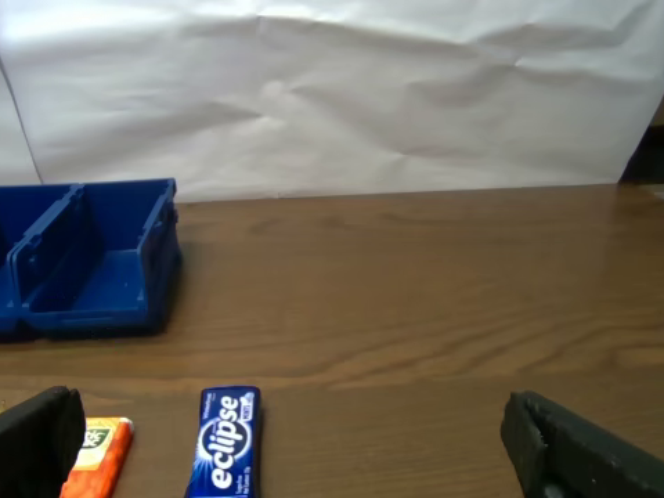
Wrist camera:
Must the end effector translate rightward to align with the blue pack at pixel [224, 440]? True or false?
False.

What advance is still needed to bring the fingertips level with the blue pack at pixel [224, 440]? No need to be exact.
The gripper's remaining advance to be level with the blue pack at pixel [224, 440] is 11 cm.

